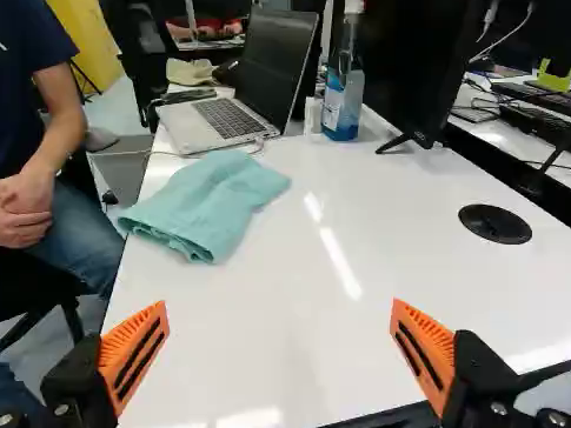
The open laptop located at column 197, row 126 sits 26.2 inches from the camera.
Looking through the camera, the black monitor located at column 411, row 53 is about 20.2 inches away.
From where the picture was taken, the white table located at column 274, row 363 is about 9.0 inches away.
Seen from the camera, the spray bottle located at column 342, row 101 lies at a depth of 23.0 inches.
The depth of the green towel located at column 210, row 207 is 15.7 inches.
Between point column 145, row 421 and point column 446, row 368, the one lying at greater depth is point column 145, row 421.
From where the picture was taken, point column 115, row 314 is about 10.6 inches away.
